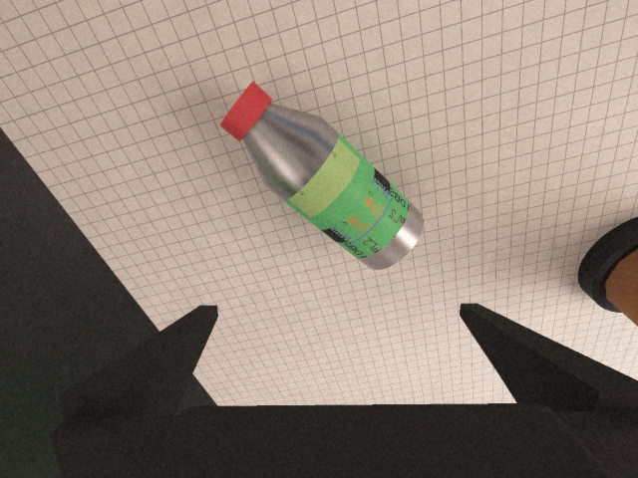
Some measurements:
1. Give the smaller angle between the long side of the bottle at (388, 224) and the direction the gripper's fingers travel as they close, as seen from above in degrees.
42
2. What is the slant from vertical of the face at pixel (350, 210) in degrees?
83
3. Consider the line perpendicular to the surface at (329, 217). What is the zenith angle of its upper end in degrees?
19
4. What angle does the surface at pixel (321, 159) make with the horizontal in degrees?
31
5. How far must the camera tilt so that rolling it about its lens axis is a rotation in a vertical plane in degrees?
58
